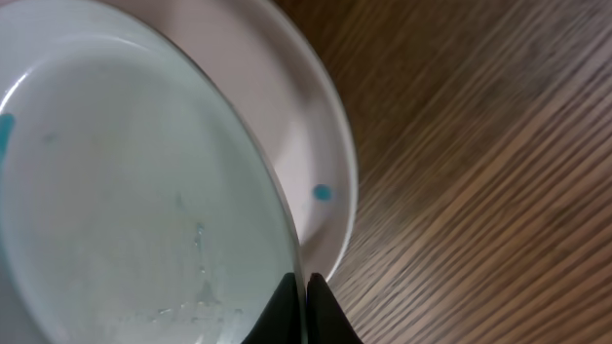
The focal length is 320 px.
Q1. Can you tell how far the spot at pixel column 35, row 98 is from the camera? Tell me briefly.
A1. Maybe 131 mm.

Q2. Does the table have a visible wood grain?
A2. Yes, the table has a visible wood grain.

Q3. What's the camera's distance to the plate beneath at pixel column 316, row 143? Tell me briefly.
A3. It's about 135 mm away.

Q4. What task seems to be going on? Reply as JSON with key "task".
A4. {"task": "stacking or unstacking plates"}

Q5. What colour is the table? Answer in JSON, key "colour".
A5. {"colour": "brown"}

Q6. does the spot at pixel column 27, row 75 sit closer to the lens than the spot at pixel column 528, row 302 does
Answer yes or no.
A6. yes

